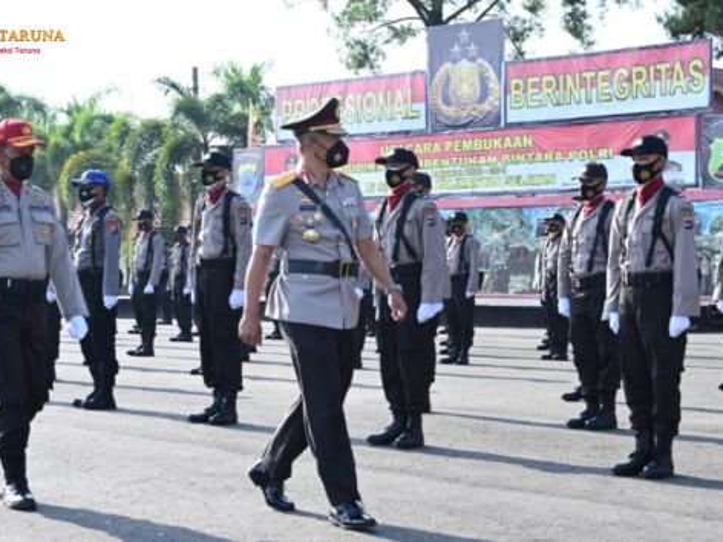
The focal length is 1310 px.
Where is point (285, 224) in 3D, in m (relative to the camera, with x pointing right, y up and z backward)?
(-0.39, 0.24, -6.82)

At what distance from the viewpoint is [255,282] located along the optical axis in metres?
6.80

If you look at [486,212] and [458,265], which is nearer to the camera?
[458,265]

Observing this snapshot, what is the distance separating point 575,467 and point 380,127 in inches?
919

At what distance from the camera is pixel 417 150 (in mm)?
30519

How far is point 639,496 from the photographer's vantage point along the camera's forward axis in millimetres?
7441

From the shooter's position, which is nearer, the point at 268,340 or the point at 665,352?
the point at 665,352

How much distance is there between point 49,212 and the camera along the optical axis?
25.7 ft

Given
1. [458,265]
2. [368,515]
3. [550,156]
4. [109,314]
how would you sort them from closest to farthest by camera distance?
[368,515], [109,314], [458,265], [550,156]

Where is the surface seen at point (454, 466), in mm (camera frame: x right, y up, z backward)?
(611, -1288, -8606)

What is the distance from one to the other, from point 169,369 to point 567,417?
6.89 meters

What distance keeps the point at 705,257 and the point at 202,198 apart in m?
15.4

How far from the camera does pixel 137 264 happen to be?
21.0 m

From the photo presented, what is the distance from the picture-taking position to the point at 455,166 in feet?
96.9

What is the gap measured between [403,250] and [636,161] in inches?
87.6

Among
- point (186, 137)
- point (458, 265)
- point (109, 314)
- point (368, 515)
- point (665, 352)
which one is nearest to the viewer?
point (368, 515)

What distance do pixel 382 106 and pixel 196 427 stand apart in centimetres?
2143

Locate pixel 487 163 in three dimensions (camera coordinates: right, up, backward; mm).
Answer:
(2795, 2390, -28853)

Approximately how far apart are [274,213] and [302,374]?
0.84 m

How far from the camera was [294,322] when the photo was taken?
22.2 ft

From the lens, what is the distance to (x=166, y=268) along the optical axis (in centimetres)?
2681

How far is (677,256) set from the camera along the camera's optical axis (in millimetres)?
8149

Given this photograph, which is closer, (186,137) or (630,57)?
(630,57)
